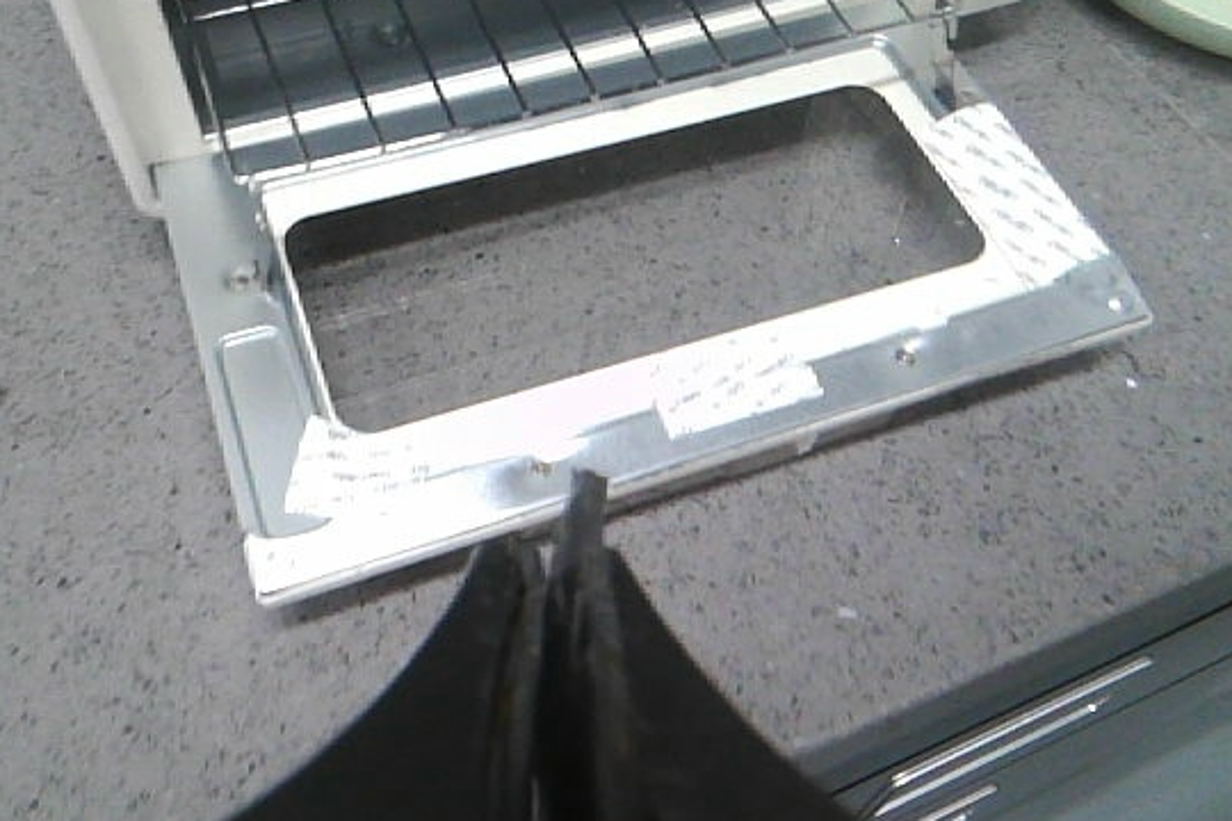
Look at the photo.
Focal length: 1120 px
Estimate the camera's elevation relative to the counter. 12 inches
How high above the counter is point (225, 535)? 0 inches
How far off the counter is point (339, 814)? 9 inches
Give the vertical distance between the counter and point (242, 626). 0 inches
